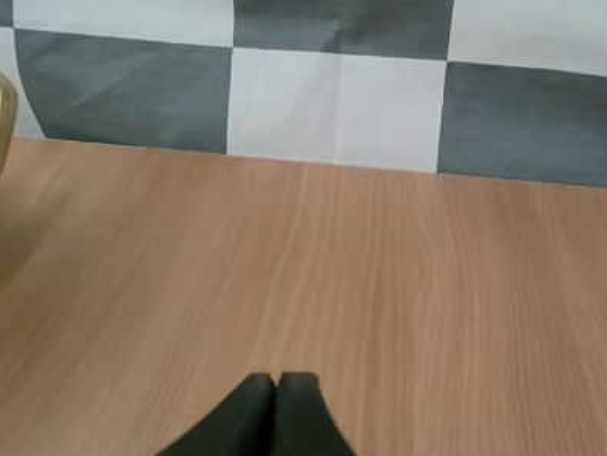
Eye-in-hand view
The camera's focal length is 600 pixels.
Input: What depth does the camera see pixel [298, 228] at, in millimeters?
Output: Its depth is about 379 millimeters.
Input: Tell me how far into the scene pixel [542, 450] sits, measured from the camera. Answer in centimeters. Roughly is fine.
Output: Maybe 24 centimeters.
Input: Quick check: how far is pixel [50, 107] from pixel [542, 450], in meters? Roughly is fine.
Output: Around 0.42 meters, point to point.
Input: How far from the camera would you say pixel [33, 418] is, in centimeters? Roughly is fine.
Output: Around 26 centimeters.
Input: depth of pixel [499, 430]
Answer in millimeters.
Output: The camera is 254 millimeters from pixel [499, 430].
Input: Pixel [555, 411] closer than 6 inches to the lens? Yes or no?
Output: no
